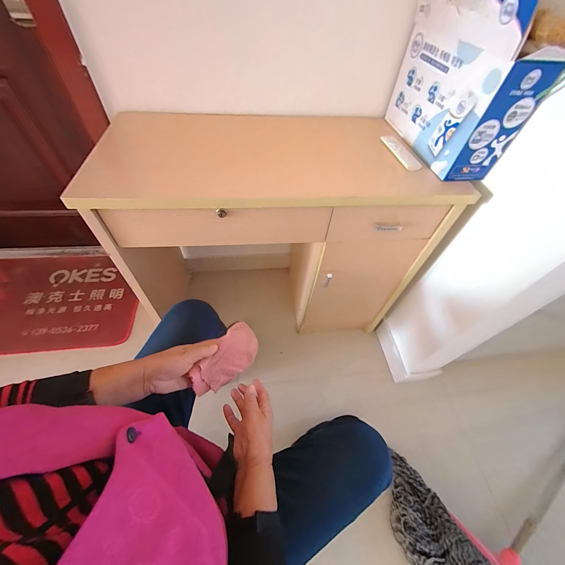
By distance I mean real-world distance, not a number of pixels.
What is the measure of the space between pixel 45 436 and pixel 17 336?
1.103m

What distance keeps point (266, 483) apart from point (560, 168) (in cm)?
99.1

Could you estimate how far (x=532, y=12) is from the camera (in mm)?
371

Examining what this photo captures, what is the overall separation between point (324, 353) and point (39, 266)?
52.89 inches

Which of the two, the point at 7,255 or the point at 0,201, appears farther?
the point at 7,255

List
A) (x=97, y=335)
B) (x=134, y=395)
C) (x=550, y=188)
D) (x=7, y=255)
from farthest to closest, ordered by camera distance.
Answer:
(x=7, y=255) > (x=97, y=335) > (x=550, y=188) > (x=134, y=395)

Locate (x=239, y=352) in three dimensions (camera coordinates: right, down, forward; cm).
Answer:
(-8.2, 13.4, 49.3)

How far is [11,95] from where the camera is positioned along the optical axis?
2.458ft

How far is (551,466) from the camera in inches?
32.26

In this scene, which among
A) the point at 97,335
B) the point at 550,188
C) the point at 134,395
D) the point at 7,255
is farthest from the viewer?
the point at 7,255

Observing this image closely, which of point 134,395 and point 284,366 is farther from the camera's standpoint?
point 284,366

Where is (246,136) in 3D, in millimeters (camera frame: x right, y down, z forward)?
(-92, -378, 668)

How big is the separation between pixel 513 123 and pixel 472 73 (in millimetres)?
120

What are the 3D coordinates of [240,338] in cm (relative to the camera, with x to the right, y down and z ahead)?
(-8.0, 10.6, 49.3)

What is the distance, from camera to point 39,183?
965 mm

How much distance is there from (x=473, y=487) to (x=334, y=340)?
0.611 metres

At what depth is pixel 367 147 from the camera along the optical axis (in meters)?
0.681

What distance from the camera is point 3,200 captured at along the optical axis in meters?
1.003

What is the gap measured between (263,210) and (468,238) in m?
0.712

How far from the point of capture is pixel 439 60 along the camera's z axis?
54.8cm

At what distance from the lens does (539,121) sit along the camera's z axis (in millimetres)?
667

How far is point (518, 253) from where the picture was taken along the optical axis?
750mm
